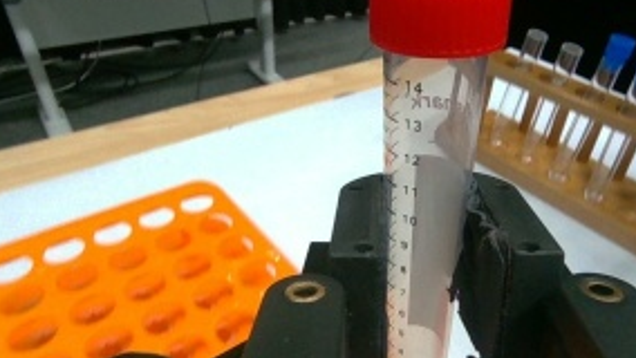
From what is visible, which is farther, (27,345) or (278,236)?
(278,236)

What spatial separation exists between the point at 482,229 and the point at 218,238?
0.195 m

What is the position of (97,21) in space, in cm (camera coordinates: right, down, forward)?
(-66.7, -48.1, 160.0)

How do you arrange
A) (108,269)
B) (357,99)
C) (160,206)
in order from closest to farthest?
(108,269), (160,206), (357,99)

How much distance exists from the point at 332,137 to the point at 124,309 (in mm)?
252

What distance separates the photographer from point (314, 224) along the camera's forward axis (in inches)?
13.30

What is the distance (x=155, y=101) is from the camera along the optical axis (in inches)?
71.68

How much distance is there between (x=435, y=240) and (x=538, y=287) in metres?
0.019

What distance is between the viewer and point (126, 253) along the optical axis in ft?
0.821

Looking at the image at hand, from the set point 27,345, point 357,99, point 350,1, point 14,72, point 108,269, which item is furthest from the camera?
point 350,1

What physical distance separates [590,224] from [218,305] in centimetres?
26.7

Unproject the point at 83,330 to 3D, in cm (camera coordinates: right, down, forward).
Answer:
(-9.6, 6.3, 21.1)

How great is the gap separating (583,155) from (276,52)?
76.37 inches

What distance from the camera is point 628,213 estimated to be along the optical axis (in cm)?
32.6

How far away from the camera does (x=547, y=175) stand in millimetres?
364

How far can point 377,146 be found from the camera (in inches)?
16.63

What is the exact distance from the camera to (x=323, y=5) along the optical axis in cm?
248.7

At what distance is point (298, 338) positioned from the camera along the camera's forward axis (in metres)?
0.061

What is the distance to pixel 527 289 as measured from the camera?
0.227 ft

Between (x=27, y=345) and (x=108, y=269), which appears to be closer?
(x=27, y=345)

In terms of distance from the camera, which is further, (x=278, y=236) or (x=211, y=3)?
(x=211, y=3)

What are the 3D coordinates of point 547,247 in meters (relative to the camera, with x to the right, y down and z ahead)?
(0.034, 0.010, 0.069)

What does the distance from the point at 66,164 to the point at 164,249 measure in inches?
8.84
